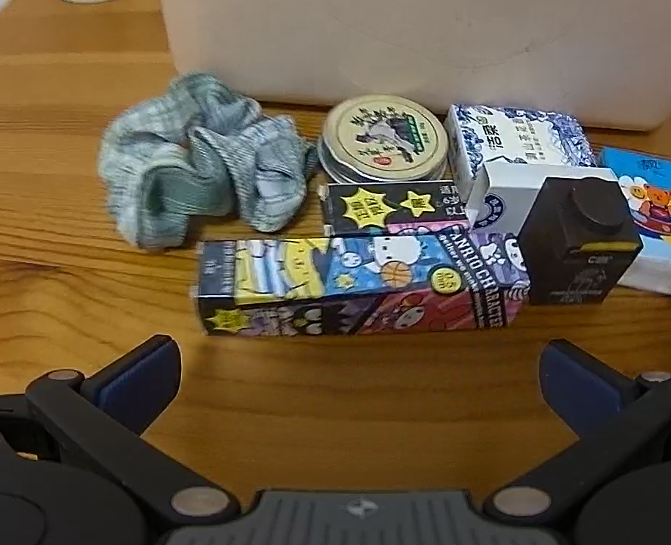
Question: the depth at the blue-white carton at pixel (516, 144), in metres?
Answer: I'd estimate 0.216 m.

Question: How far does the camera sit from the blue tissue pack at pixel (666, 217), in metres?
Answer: 0.199 m or so.

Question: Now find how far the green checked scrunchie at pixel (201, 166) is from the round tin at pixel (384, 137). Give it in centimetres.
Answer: About 7.5 cm, straight-line.

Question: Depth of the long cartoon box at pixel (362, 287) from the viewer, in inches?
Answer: Estimated at 6.8 in.

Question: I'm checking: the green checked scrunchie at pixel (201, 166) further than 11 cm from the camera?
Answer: Yes.

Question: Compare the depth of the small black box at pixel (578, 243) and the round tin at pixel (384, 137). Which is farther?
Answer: Probably the round tin.

